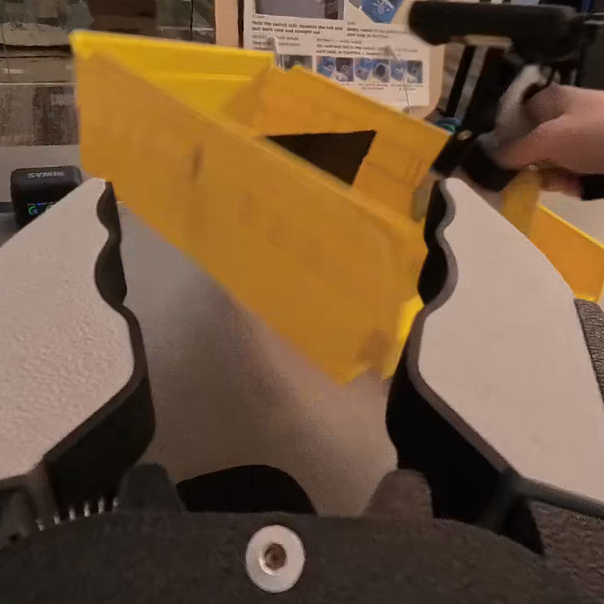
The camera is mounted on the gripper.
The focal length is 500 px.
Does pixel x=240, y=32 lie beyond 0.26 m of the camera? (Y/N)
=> Y
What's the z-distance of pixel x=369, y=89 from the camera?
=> 0.642 m.
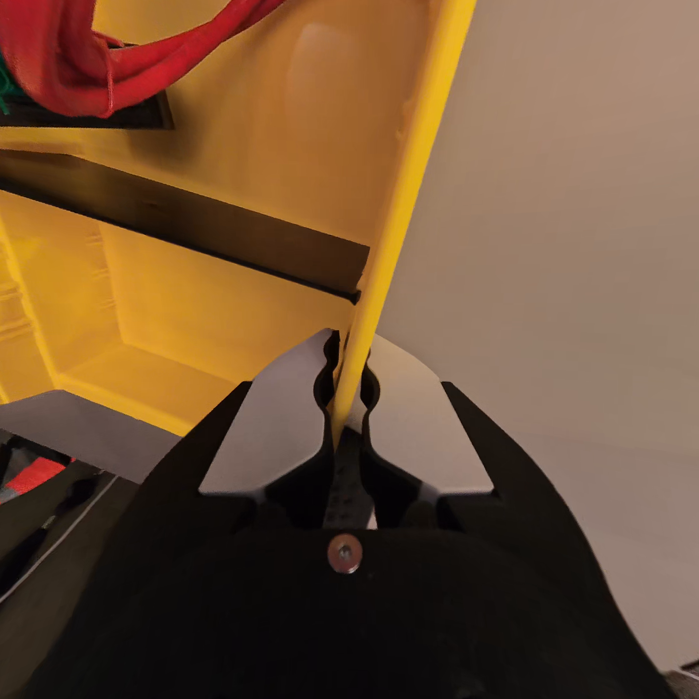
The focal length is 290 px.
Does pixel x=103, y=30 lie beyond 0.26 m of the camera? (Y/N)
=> N
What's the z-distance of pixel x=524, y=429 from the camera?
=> 0.192 m.
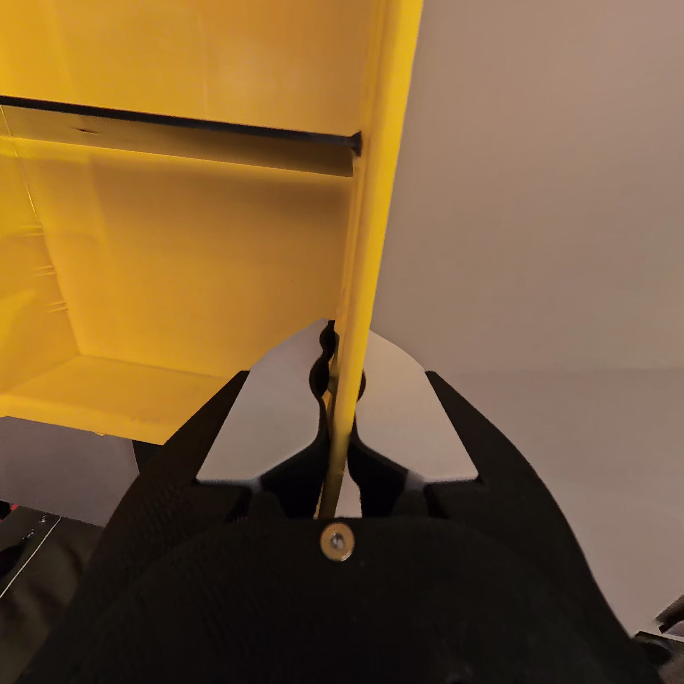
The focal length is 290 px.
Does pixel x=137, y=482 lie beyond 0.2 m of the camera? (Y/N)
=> N
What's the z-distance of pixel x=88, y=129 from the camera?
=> 0.122 m.
